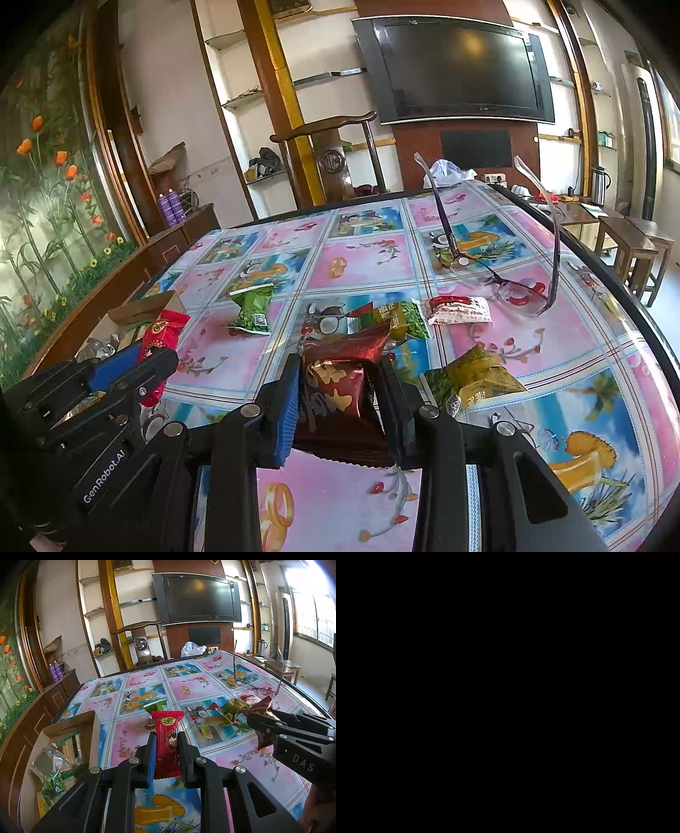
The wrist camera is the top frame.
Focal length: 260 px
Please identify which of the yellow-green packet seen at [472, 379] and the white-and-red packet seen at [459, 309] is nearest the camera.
the yellow-green packet
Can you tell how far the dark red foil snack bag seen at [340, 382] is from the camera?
3.9 inches
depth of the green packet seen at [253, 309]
10.5 inches
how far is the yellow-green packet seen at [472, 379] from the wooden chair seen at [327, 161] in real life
42.3 inches
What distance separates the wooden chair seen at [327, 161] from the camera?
39.8 inches
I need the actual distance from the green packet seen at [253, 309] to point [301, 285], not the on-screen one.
3.1 inches
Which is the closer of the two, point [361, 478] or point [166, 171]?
point [361, 478]
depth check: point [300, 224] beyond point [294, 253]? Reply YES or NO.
YES
